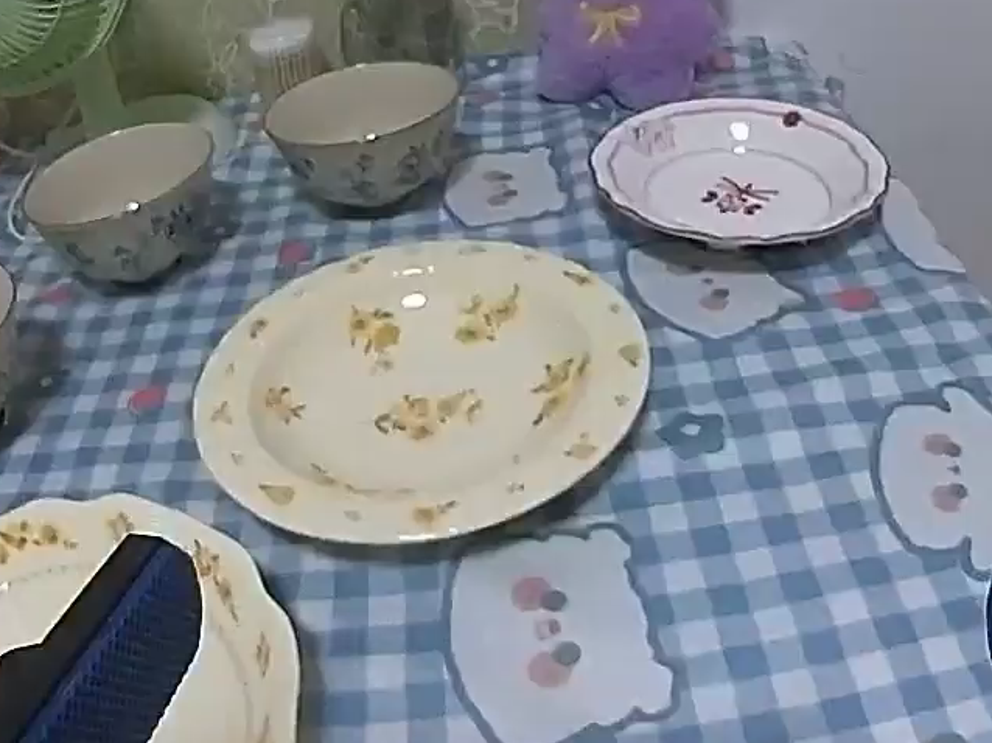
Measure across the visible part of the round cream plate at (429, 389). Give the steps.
Actual size ~ 20.4 cm
Opposite edges: (195, 424), (649, 359)
Size in pixels = sqrt((649 - 195)**2 + (424 - 359)**2) = 459 px
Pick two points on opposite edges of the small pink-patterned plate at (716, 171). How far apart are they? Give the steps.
Actual size ~ 17.6 cm
Opposite edges: (593, 173), (888, 173)
Size in pixels = 888 - 593 = 295 px
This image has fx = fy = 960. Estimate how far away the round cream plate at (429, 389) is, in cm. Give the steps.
Depth = focal length * actual size / size in pixels = 960 * 20.4 / 459 = 42.7 cm
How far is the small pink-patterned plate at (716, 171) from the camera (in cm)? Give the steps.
Depth = focal length * actual size / size in pixels = 960 * 17.6 / 295 = 57.3 cm
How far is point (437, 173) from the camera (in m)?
0.597
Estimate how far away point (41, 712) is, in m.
0.072
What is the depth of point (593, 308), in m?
0.455
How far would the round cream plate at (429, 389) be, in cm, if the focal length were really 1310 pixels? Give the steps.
Depth = focal length * actual size / size in pixels = 1310 * 20.4 / 459 = 58.2 cm
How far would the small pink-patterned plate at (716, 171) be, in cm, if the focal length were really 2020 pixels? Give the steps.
Depth = focal length * actual size / size in pixels = 2020 * 17.6 / 295 = 120.5 cm
